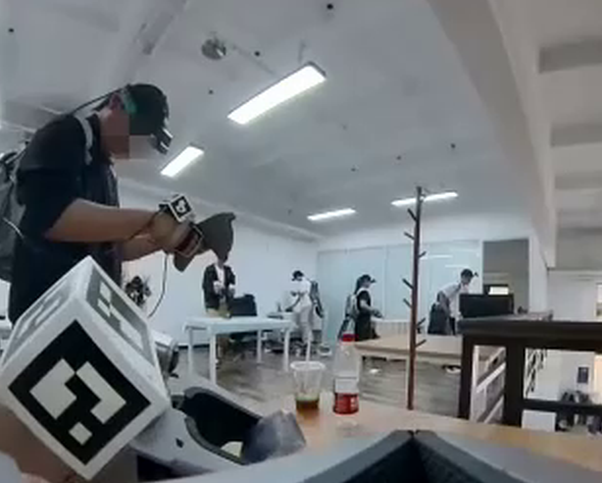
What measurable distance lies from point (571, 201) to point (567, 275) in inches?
66.87

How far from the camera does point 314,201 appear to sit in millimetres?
7272

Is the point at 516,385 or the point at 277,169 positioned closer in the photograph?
the point at 516,385

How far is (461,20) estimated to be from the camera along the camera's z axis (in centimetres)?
94.4

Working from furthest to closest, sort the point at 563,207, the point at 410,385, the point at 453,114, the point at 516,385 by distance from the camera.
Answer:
1. the point at 563,207
2. the point at 453,114
3. the point at 410,385
4. the point at 516,385

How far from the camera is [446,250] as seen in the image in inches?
209.93

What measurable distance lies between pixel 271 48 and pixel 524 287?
5.397 m

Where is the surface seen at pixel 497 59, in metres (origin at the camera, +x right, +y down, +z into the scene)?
(0.800, -0.870, 1.061)

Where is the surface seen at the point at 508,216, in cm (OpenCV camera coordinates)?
(390.5, -60.3, 478.2)

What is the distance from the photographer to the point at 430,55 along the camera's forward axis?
2.859 metres

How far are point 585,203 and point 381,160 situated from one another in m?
4.297

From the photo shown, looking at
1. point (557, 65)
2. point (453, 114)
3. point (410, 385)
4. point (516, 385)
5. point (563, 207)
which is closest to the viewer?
point (516, 385)

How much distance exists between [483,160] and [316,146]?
2991mm

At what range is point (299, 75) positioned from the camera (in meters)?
2.432

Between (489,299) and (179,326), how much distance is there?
5.782m

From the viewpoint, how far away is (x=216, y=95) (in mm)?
4193

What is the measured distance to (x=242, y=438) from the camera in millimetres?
230

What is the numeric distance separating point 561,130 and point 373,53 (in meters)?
2.945

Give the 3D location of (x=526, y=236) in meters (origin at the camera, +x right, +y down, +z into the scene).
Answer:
(4.115, -0.220, 4.467)

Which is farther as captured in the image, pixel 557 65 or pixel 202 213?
pixel 202 213

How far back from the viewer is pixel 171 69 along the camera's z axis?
12.033 feet

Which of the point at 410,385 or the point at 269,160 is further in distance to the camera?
the point at 269,160

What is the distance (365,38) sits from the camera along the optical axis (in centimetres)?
287.0
